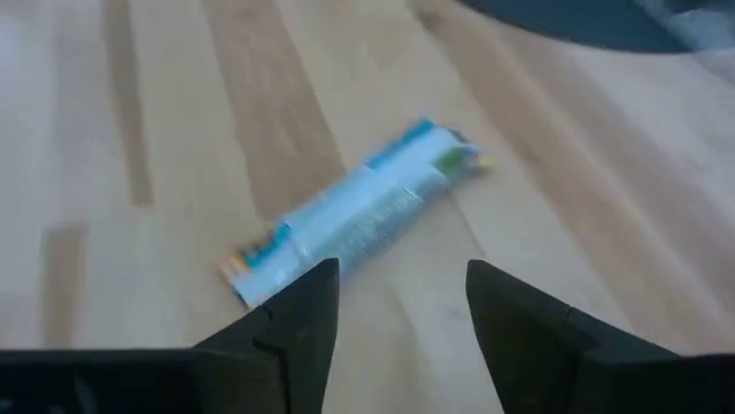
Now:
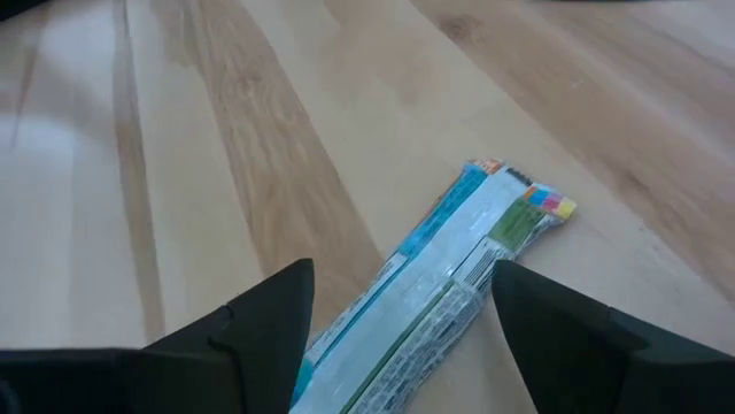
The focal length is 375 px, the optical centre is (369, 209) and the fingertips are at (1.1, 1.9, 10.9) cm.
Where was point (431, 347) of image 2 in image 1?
[382, 226]
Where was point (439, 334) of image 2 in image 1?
[389, 218]
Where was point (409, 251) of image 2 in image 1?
[372, 163]
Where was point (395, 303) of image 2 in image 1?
[360, 194]
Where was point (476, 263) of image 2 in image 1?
[420, 180]
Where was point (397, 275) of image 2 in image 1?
[364, 178]
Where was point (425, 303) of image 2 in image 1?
[382, 197]
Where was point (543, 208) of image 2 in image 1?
[471, 158]
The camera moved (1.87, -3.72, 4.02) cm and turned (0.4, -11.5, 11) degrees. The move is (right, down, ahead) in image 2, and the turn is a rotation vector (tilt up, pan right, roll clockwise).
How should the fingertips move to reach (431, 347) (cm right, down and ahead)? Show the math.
Same point in image 1: (382, 226)
Lens distortion: small
Corrected for the turn = (382, 226) rotated by (-0.4, 11.5, -11) degrees = (462, 219)
Disparity in y = 219 - 347 = -128 px
Pixels from centre = 219 - 209 = 10 px
Depth = (focal length * move down - pixels from centre * move ahead) / disparity = (375 * (-3.72) - 10 * 4.02) / (-128) = (-1395 - 40.2) / (-128) = -1435.2 / (-128) = 11.2 cm
Right of the camera = (x - centre x) * depth / focal length = (431 - 369) * 11.2 / 375 = 1.9 cm
Down from the camera = (y - centre y) * depth / focal length = (347 - 209) * 11.2 / 375 = 4.1 cm
Offset = (right, down, depth) - fingertips = (1.9, 4.1, 11.2) - (1.1, 1.9, 10.9) = (0.8, 2.2, 0.3) cm
Between the fingers? no
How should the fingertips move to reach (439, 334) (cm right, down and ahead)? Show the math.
Same point in image 1: (389, 218)
Lens distortion: small
Corrected for the turn = (389, 218) rotated by (-0.4, 11.5, -11) degrees = (468, 209)
Disparity in y = 209 - 334 = -125 px
Pixels from centre = 209 - 209 = 0 px
Depth = (focal length * move down - pixels from centre * move ahead) / disparity = (375 * (-3.72) - 0 * 4.02) / (-125) = (-1395 - 0) / (-125) = -1395 / (-125) = 11.2 cm
Right of the camera = (x - centre x) * depth / focal length = (439 - 369) * 11.2 / 375 = 2.1 cm
Down from the camera = (y - centre y) * depth / focal length = (334 - 209) * 11.2 / 375 = 3.7 cm
Offset = (right, down, depth) - fingertips = (2.1, 3.7, 11.2) - (1.1, 1.9, 10.9) = (1.0, 1.8, 0.3) cm
Between the fingers? no
